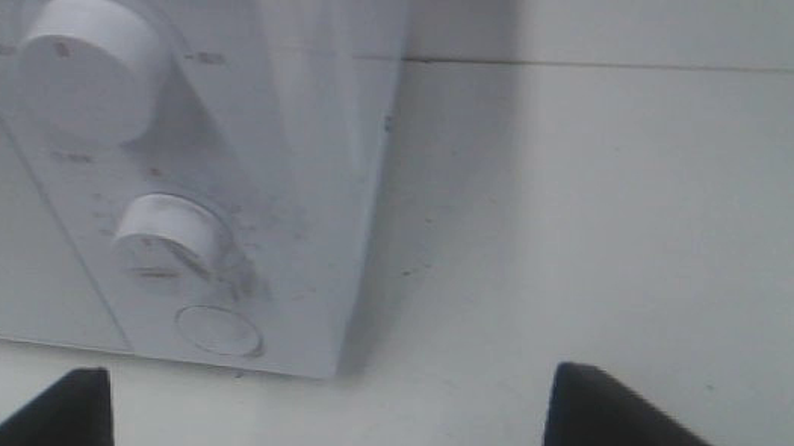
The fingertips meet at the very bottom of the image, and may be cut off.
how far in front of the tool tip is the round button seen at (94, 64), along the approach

About 91 millimetres

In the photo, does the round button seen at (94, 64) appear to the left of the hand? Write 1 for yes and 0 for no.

1

